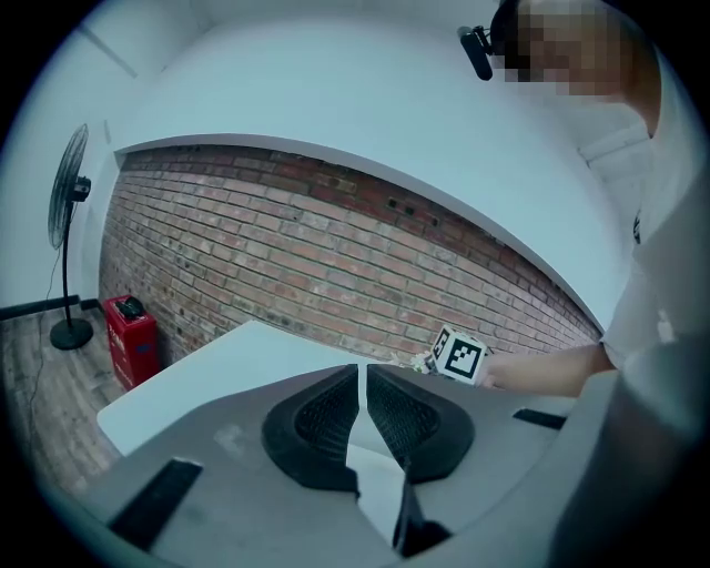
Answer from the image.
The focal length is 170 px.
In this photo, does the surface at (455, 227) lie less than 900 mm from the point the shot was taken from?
yes
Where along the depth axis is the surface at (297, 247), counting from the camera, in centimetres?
62.0 cm
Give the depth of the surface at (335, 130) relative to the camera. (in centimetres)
45.3 cm
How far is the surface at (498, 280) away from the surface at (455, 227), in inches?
13.7 in
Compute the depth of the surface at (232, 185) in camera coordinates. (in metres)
0.583 m
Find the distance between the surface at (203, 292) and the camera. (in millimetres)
615 mm
